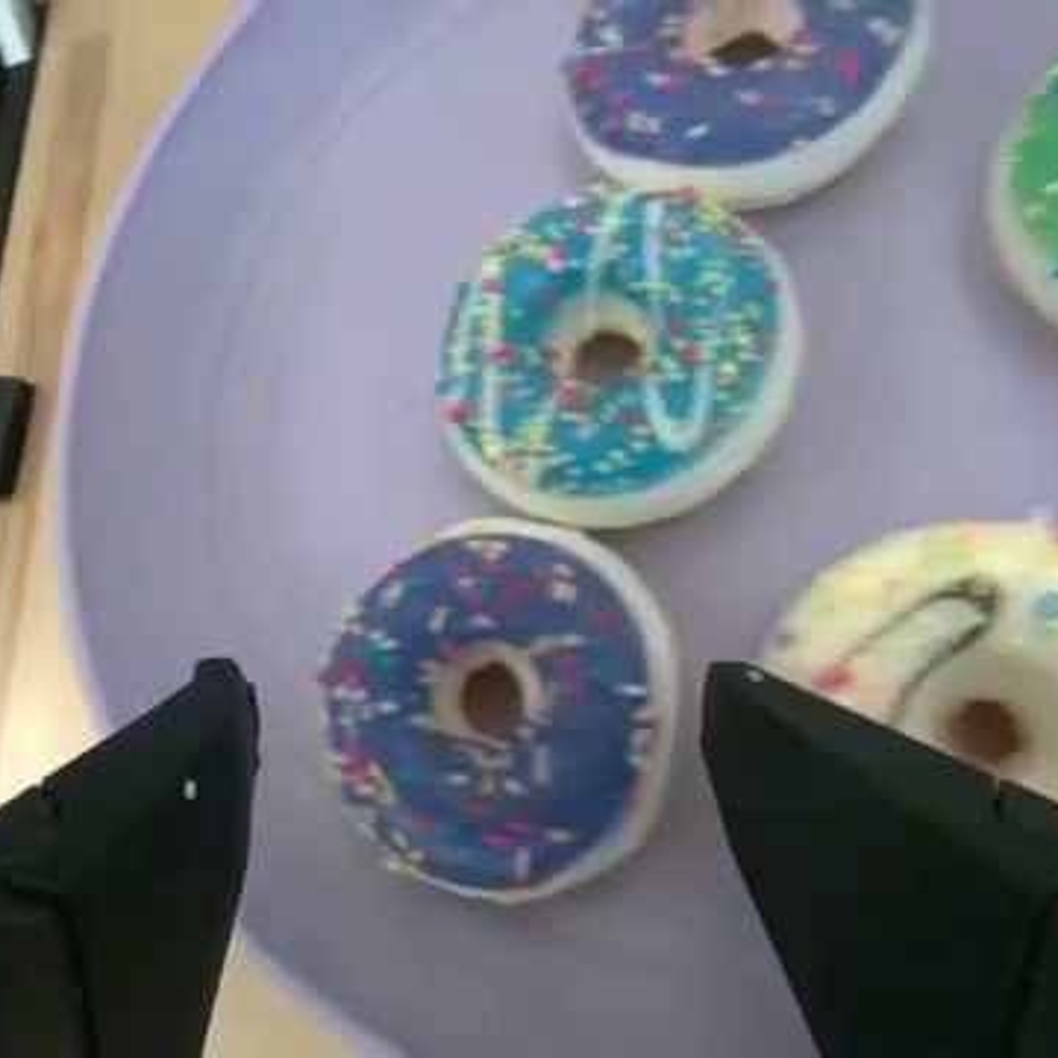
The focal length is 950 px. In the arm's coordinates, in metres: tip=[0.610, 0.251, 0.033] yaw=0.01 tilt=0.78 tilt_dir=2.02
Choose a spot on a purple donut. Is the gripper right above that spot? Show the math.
Purple donut: at (498, 706)
Where the gripper would land: (512, 707)
Offset right in the picture ≈ -0.002 m
Offset up in the picture ≈ 0.000 m
Picture right, in the arm's axes = (cos(yaw), sin(yaw)) = (cos(0.01), sin(0.01)) = (1.000, 0.010)
Picture up, in the arm's axes = (-sin(yaw), cos(yaw)) = (-0.010, 1.000)
Move = offset right × picture right + offset up × picture up = -0.002 × (1.000, 0.010) + 0.000 × (-0.010, 1.000) = (-0.002, 0.000) m
Target = tip + move = (0.610, 0.251) + (-0.002, 0.000) = (0.608, 0.251) m
Length of the move = √((-0.002)² + 0.000²) = 0.002 m
Lined up (within 0.02 m)? 0.002 < 0.02, so yes
